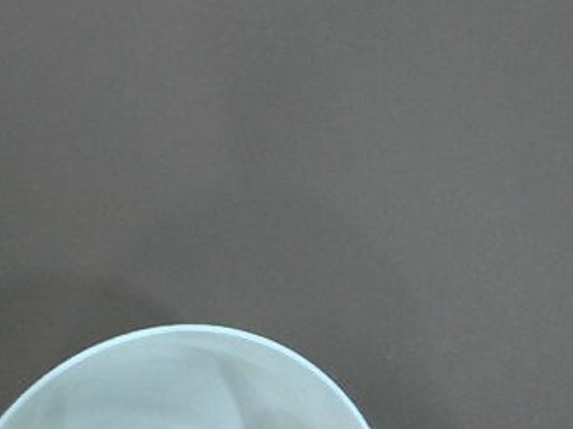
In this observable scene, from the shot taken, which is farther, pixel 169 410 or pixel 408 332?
pixel 408 332

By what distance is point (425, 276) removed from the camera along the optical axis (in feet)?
0.923

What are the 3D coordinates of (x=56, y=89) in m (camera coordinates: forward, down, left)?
(0.242, -0.038, 0.070)

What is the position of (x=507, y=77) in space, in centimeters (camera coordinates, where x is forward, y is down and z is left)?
(29.2, -4.8, -7.6)

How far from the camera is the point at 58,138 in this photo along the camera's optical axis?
242 millimetres

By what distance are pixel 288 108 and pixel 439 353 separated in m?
0.096

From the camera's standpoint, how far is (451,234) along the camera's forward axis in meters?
0.284

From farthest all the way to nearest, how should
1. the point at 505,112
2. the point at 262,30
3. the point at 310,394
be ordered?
the point at 505,112, the point at 262,30, the point at 310,394

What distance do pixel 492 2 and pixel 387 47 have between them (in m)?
0.044

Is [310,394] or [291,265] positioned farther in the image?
[291,265]

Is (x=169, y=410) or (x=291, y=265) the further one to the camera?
(x=291, y=265)

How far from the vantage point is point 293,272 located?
0.266 m

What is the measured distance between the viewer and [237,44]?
260 mm

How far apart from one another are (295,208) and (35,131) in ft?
0.284

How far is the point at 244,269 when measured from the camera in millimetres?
261

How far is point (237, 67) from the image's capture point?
0.260 metres

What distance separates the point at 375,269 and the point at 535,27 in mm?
105

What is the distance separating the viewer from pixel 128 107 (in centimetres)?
24.9

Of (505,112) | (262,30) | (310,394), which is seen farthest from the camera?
(505,112)

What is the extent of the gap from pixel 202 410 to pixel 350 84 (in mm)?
116

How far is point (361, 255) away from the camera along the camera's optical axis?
27.4 centimetres

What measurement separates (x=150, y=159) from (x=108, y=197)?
0.018m

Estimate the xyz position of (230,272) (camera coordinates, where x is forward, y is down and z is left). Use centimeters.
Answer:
(26.0, 1.9, 1.8)
